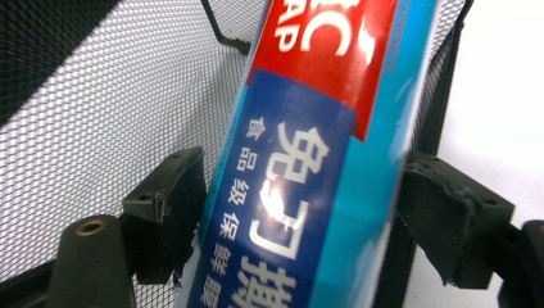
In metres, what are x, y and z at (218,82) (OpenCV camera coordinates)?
(-0.045, -0.061, 0.238)

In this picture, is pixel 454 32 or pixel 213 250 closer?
pixel 213 250

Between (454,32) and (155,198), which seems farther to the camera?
(454,32)

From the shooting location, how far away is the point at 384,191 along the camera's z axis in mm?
66

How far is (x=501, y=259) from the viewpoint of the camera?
0.064m

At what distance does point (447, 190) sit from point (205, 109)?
7.54 inches

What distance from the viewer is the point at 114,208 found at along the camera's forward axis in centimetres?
21.9

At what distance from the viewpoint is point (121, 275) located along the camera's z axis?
5.2 centimetres

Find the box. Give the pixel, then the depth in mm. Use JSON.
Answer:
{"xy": [308, 159], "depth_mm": 61}

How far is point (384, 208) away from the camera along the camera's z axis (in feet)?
0.218

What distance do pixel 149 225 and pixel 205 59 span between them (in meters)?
0.199

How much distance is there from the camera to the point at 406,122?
6.7 cm

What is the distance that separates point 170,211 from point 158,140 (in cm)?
16.8

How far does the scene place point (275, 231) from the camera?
0.198 ft

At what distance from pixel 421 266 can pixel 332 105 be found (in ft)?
0.459

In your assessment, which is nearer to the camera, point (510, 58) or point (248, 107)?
point (248, 107)

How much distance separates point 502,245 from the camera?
0.064 m

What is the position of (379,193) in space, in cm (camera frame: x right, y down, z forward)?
(2.5, 0.9, 6.5)
